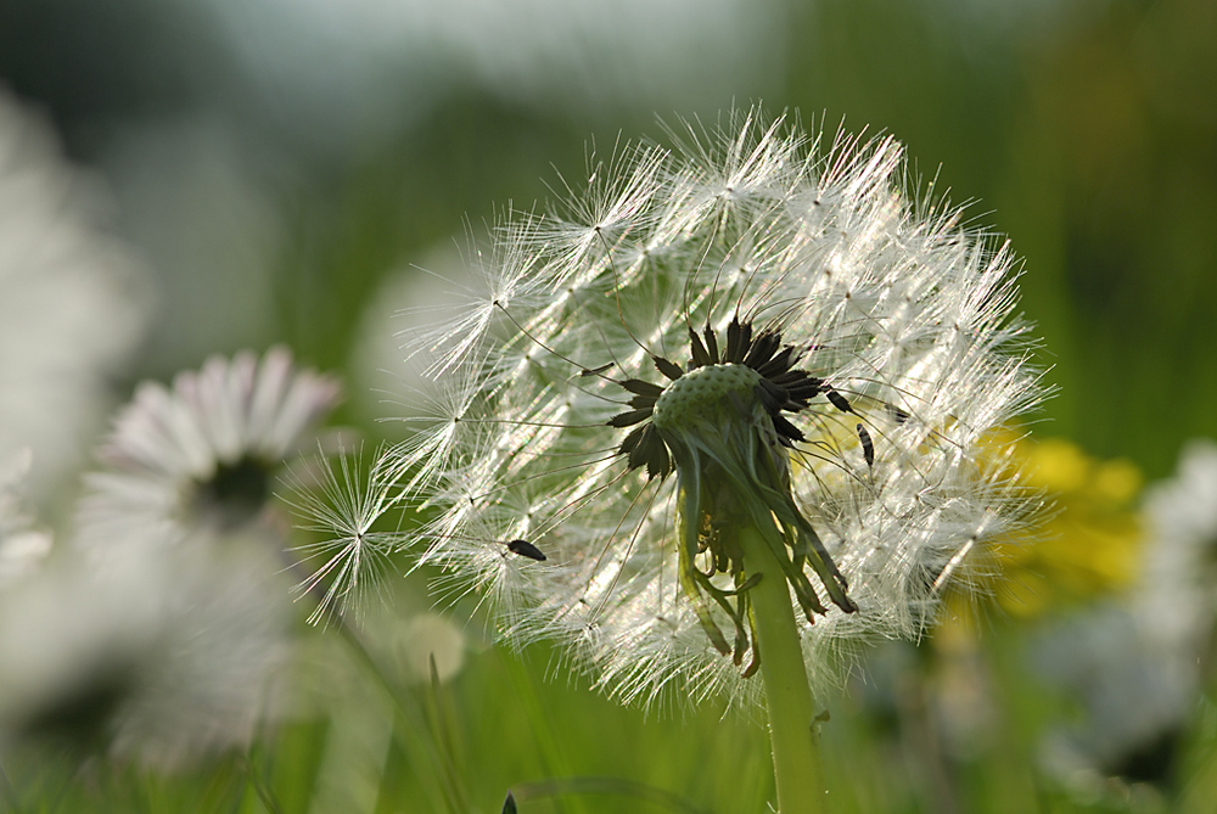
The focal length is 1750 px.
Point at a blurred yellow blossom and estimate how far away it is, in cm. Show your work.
Pixel: (1070, 527)
Opposite edges: (1046, 610), (1084, 452)
Span in pixels = √((1084 - 1046)² + (610 - 452)²) = 163 px
True span ≈ 1.6 cm
Distance from the camera = focal length · true span / span in pixels = 1750 · 1.6 / 163 = 17.2 cm
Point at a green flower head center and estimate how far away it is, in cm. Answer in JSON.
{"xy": [705, 397], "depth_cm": 10.9}
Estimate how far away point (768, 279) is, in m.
0.127
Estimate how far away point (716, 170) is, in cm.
12.8
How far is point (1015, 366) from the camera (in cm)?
11.9
